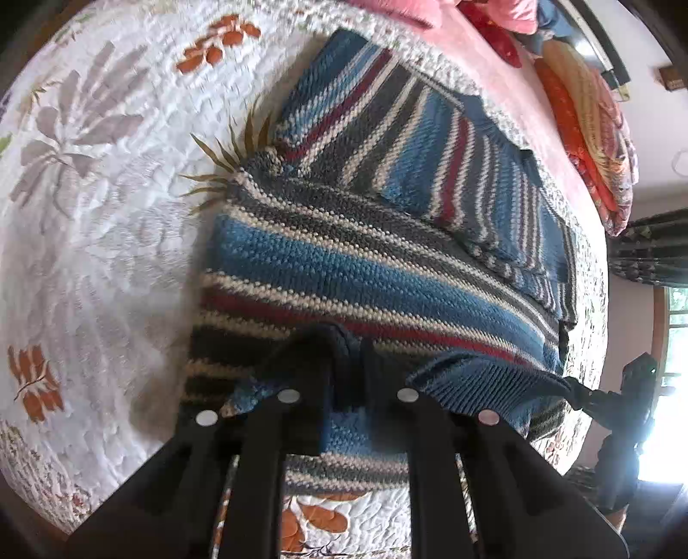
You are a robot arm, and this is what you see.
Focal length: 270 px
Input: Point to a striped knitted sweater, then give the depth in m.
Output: column 365, row 258, 0.170 m
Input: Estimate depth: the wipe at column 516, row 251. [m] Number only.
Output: not in view
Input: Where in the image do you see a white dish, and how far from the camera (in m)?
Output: not in frame
